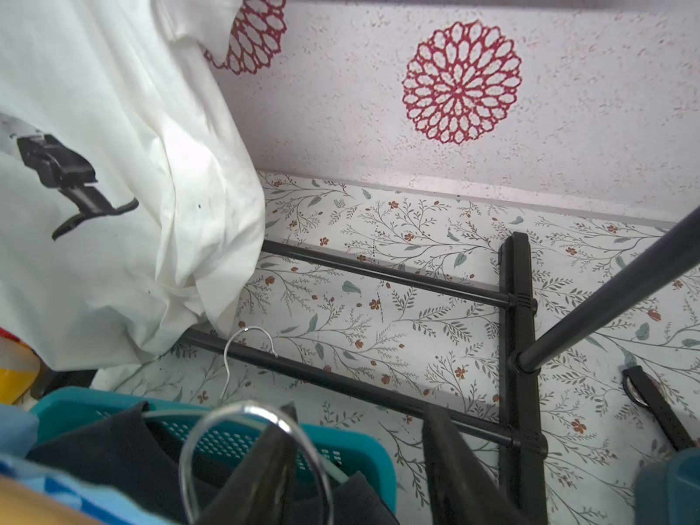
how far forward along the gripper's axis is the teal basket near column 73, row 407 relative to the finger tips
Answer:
13.1 cm
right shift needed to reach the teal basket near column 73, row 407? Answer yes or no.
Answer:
no
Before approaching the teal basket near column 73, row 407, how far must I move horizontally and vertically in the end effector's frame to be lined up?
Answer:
left: 28.4 cm, down: 16.4 cm
